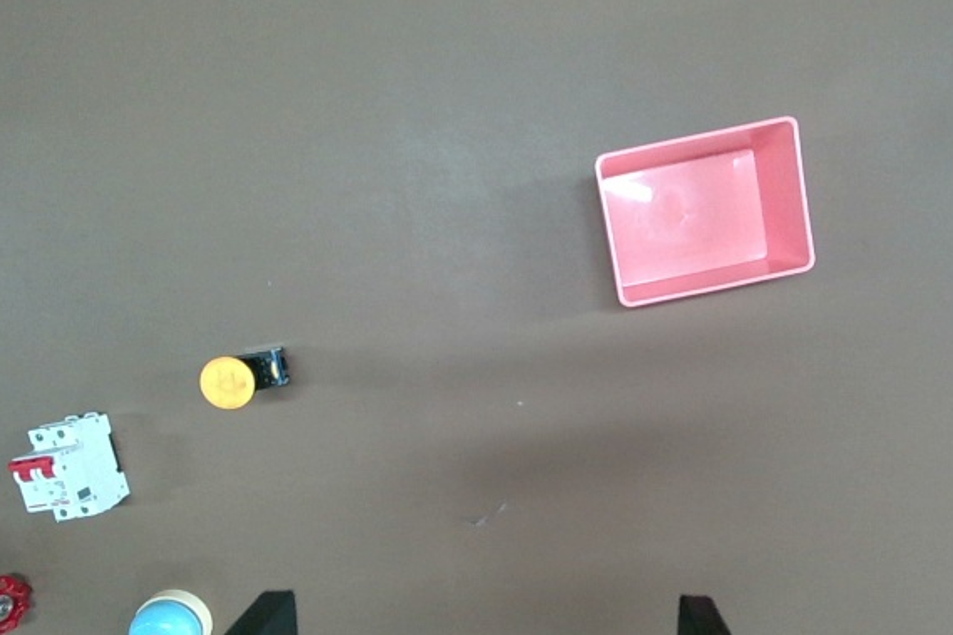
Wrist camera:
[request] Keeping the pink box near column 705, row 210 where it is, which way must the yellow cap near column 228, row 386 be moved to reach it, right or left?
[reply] right
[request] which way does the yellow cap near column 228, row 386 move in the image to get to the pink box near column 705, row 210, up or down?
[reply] up
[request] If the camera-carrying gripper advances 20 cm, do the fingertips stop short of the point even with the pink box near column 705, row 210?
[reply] yep
